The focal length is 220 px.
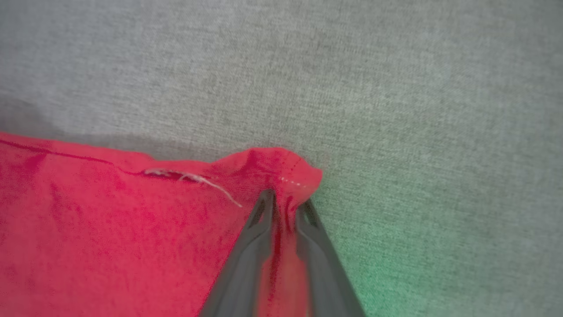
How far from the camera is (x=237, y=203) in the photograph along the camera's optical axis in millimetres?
96

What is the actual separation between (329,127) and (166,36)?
0.093 meters

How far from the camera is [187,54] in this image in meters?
0.105

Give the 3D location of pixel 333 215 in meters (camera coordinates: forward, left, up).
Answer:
(0.097, -0.024, -0.025)

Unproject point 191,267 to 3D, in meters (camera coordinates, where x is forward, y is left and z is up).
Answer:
(0.096, 0.040, -0.048)

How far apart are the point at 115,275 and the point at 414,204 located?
14.1 cm

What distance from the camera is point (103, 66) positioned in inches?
4.24

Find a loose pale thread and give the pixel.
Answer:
(205, 181)

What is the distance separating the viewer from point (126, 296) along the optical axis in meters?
0.098

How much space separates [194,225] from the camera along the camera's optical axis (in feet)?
0.319

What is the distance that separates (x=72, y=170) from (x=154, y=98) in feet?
0.174

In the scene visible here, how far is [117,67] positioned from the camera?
0.107m

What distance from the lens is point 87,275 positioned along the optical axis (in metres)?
0.099

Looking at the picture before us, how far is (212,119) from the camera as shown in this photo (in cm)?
10.2

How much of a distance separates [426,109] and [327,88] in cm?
4.6
